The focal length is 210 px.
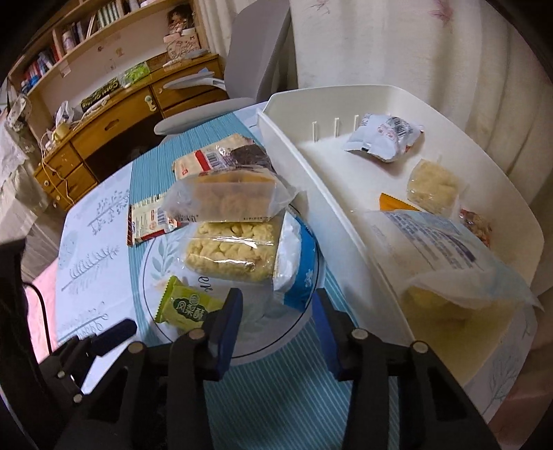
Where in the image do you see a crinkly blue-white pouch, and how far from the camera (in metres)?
(297, 263), 0.155 metres

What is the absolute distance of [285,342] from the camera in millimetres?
162

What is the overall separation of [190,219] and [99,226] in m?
0.240

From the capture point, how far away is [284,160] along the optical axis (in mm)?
183

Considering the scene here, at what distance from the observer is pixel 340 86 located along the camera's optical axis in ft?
0.735

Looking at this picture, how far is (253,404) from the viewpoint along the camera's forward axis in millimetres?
135

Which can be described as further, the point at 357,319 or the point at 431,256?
the point at 357,319

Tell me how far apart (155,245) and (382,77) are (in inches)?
18.05

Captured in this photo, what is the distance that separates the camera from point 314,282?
0.591 ft

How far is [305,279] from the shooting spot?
0.160m

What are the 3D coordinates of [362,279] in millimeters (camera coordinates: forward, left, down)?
(115, -49, 24)

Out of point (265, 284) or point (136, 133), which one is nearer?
point (265, 284)

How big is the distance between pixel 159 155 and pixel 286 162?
28.6 centimetres

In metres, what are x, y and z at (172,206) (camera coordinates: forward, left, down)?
(0.153, 0.083, -0.026)

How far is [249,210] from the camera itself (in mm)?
170

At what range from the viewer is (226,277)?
0.186m

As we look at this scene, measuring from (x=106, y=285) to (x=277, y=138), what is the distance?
0.875 feet

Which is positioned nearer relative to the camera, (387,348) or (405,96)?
(387,348)
